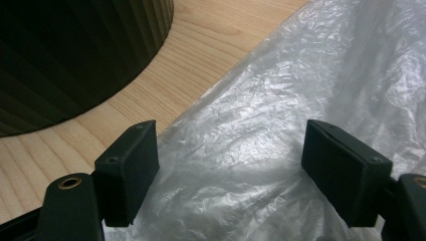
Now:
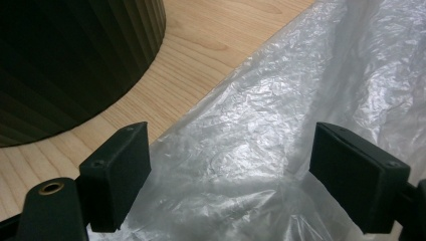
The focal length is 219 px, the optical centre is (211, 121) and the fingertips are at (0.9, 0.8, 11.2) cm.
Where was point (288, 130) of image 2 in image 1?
[310, 114]
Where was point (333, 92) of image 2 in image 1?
[357, 73]
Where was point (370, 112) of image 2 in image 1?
[404, 91]
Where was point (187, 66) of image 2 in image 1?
[198, 51]
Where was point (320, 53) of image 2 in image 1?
[340, 35]
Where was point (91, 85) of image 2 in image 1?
[99, 68]
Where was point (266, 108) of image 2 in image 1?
[286, 92]
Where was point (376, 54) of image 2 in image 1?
[407, 30]
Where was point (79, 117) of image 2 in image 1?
[86, 105]
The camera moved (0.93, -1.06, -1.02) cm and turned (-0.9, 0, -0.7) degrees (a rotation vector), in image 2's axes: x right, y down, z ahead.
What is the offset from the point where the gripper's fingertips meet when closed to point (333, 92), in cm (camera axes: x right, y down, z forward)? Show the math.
Same point in image 1: (357, 73)
Lens distortion: small
With the camera's turn undone = (357, 73) rotated by (0.9, 0, 0.7) degrees = (358, 71)
Shift in x = 358 − 333 = 25 px
Pixels from centre = 358 − 211 = 147 px
Depth = (focal length × move right − pixels from centre × move ahead) ÷ shift = (219 × 0.93 − 147 × (-1.02)) ÷ 25 = (203.67 − (-149.94)) ÷ 25 = 353.61 ÷ 25 = 14.1 cm
Right of the camera = (x − centre x) × depth ÷ focal length = (333 − 211) × 14.1 ÷ 219 = 7.9 cm
Down from the camera = (y − centre y) × depth ÷ focal length = (92 − 121) × 14.1 ÷ 219 = -1.9 cm
From the fingertips = (right, down, depth) − fingertips = (7.9, -1.9, 14.1) − (0.9, 0.8, 11.2) = (7.0, -2.7, 2.9) cm
Between the fingers? no
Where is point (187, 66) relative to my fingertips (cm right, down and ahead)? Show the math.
Same point in image 1: (198, 51)
Lens distortion: small
With the camera's turn undone = (198, 51) rotated by (0.9, 0, 0.7) degrees = (199, 47)
Shift in y = 47 − 66 = -19 px
Pixels from centre = 47 − 121 = -74 px
Depth = (focal length × move down − pixels from centre × move ahead) ÷ shift = (219 × (-1.06) − (-74) × (-1.02)) ÷ (-19) = (-232.14 − 75.48) ÷ (-19) = -307.62 ÷ (-19) = 16.2 cm
Right of the camera = (x − centre x) × depth ÷ focal length = (187 − 211) × 16.2 ÷ 219 = -1.8 cm
Down from the camera = (y − centre y) × depth ÷ focal length = (66 − 121) × 16.2 ÷ 219 = -4.1 cm
From the fingertips = (right, down, depth) − fingertips = (-1.8, -4.1, 16.2) − (0.9, 0.8, 11.2) = (-2.7, -4.9, 5.0) cm
Between the fingers? no
